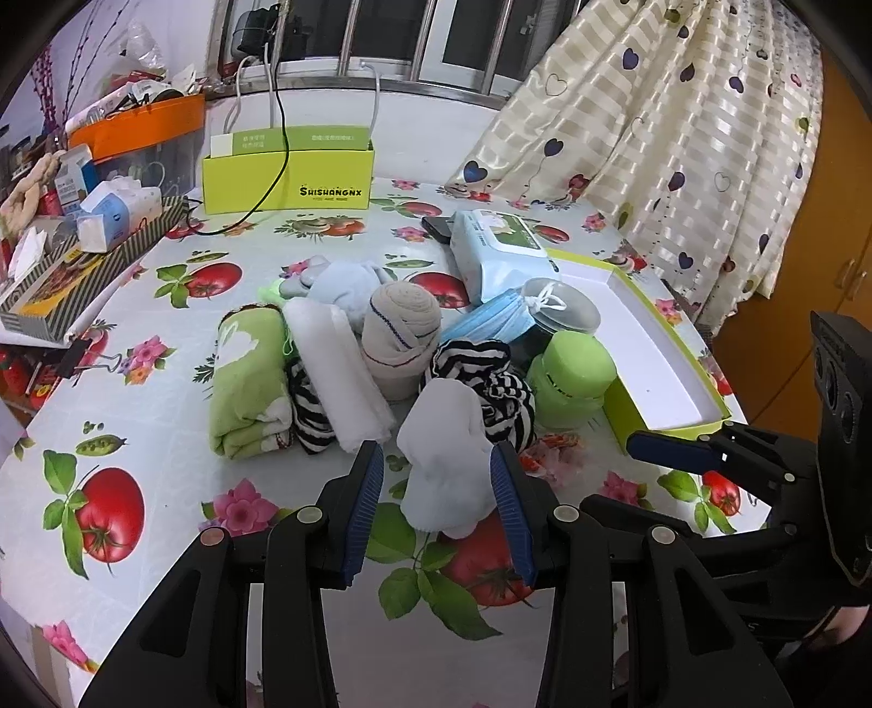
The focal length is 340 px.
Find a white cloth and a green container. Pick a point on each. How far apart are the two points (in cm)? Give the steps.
White cloth: pixel (358, 414), depth ≈ 18.0 cm
Green container: pixel (570, 379), depth ≈ 19.7 cm
Gap across the image ≈ 12.8 cm
Depth gap = 19.7 − 18.0 = 1.7 cm
Straight-line distance = √(gap across the image² + depth gap²) = √(12.8² + 1.7²) = 12.9 cm
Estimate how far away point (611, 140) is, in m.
0.502
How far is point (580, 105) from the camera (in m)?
0.434
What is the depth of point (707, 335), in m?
0.572
